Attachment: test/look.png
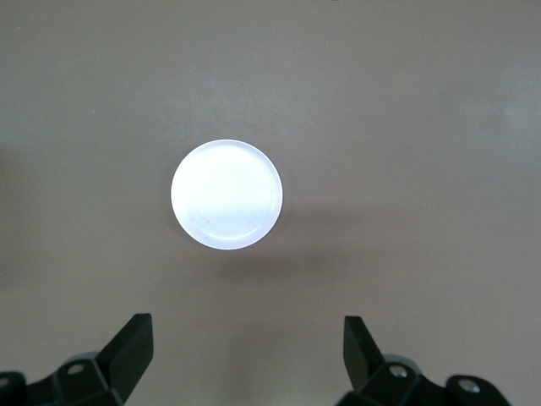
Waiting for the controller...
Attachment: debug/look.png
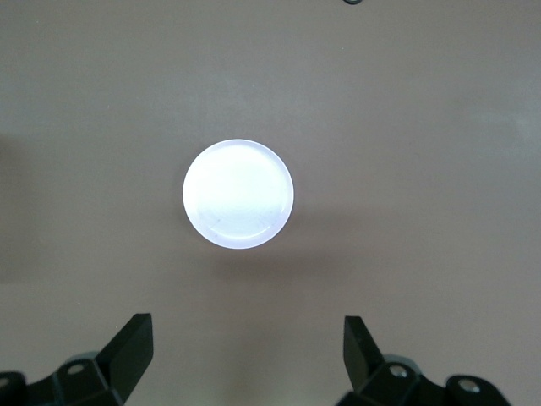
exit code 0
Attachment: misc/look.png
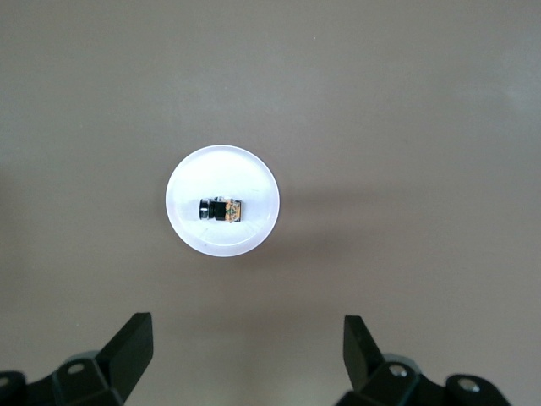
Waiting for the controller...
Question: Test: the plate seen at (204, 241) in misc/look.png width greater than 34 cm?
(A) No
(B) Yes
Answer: (A) No

